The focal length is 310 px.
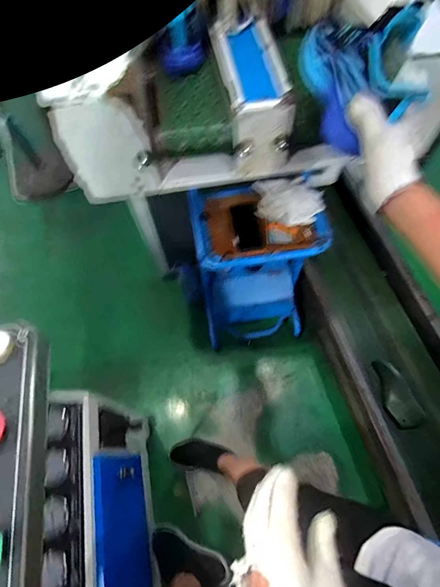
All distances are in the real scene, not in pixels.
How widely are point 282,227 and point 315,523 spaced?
75.0cm

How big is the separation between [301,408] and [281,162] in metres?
1.018

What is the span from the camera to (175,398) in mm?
1277

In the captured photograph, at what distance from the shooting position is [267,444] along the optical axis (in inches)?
48.45

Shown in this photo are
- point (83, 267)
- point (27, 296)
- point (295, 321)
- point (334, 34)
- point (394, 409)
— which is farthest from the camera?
point (83, 267)

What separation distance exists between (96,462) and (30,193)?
1639 millimetres

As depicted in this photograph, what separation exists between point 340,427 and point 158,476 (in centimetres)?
72.3

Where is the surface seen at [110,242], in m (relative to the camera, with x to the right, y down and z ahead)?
(-0.644, -0.297, 1.831)

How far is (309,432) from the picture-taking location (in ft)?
4.107

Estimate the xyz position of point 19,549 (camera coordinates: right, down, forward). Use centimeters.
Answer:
(-22.3, 28.5, 34.9)

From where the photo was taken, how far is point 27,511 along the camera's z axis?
0.372 metres

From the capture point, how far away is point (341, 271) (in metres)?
1.345

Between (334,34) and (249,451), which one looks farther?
(249,451)

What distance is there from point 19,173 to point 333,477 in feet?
6.893

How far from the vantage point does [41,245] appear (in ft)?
5.808

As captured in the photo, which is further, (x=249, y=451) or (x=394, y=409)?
(x=249, y=451)

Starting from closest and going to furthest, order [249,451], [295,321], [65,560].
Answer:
[65,560]
[249,451]
[295,321]

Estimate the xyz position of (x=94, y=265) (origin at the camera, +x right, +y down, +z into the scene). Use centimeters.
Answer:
(-72.0, -16.2, 179.0)

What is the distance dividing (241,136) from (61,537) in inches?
31.46

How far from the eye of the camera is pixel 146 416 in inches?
48.65

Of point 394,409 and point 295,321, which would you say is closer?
point 394,409

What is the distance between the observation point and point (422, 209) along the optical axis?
1.283 ft

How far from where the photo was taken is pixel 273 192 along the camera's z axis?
0.904 meters
